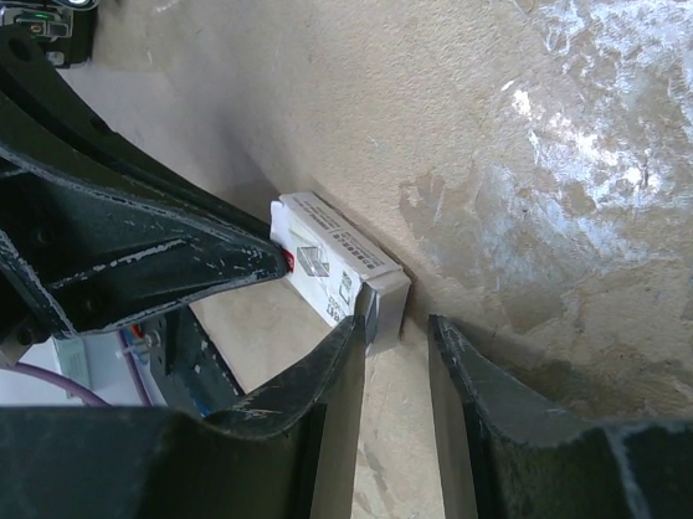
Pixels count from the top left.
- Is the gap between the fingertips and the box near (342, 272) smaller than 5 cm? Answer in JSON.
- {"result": true}
